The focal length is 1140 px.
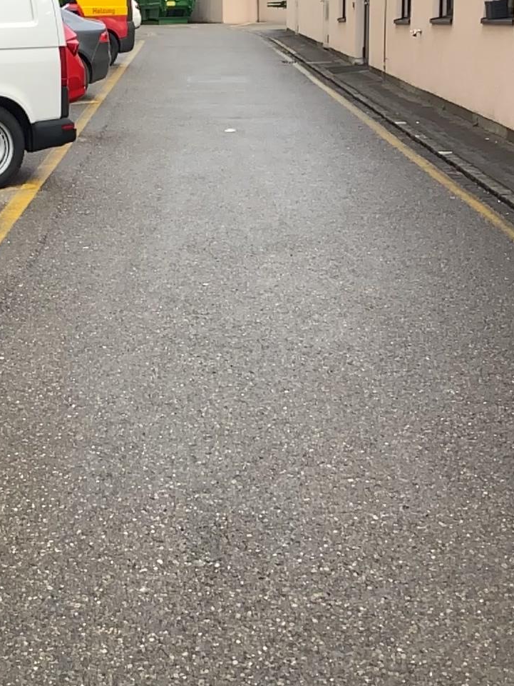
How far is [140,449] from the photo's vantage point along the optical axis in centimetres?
383

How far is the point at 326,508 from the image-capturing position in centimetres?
348

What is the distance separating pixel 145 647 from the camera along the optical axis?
2747 millimetres

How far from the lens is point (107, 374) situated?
445cm

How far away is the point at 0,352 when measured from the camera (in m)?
4.64

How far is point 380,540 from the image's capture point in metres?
3.30

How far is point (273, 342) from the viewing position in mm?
4830

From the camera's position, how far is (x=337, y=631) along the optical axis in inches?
112

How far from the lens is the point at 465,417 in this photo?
4146mm
